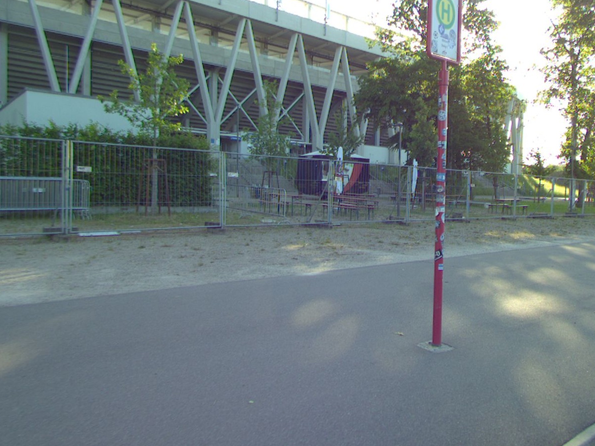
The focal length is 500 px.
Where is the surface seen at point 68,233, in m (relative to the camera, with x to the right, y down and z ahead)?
(-4.64, 0.20, 10.47)

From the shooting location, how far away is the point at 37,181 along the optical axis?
14138mm

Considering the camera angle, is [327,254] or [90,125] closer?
[327,254]

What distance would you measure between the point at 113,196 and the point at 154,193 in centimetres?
136

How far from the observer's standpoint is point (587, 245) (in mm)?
12303

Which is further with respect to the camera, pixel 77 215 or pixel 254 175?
pixel 254 175

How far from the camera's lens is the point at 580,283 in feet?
23.5

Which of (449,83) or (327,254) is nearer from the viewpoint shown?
(449,83)

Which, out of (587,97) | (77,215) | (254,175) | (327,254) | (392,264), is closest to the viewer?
(392,264)

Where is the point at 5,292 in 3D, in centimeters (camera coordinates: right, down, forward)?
(-329, 74, 591)

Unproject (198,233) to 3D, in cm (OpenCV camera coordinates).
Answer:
(-228, 23, 1182)

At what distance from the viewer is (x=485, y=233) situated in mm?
13957

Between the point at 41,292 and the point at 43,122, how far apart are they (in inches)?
501

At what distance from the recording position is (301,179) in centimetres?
3421

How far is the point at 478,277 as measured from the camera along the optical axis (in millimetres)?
7410

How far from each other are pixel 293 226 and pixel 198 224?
2.68 m

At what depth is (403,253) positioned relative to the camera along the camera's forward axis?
9774 mm

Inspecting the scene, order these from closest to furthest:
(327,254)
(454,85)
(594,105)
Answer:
1. (454,85)
2. (327,254)
3. (594,105)

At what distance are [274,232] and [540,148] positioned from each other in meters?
40.1

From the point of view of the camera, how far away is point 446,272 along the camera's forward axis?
792 centimetres

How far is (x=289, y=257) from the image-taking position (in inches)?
346

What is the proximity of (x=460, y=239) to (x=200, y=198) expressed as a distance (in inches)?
396

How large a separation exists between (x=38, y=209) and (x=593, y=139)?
109 feet
